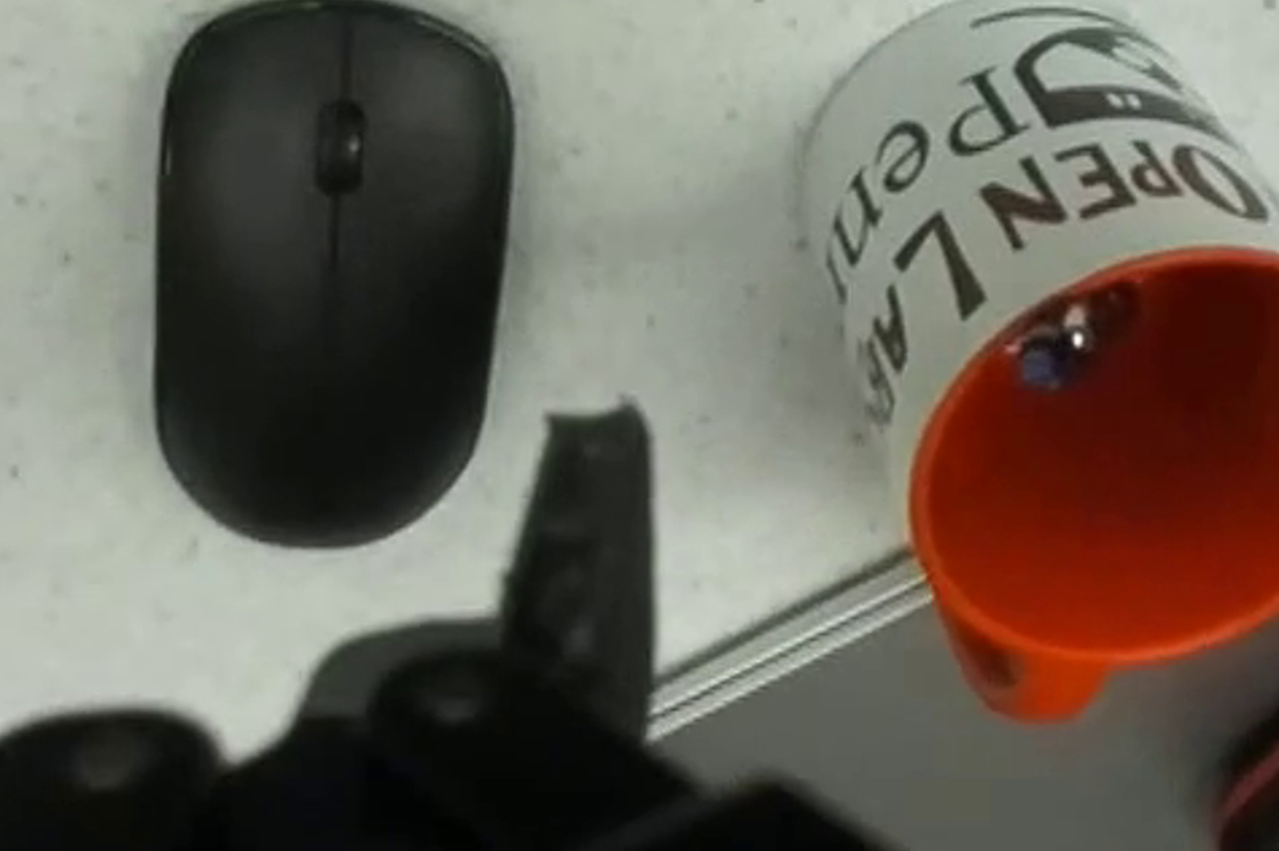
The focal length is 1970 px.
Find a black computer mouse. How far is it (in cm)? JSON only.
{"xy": [337, 100], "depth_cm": 34.8}
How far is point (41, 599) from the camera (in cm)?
40.9
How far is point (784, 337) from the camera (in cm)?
40.9
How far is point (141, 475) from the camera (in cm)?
39.9
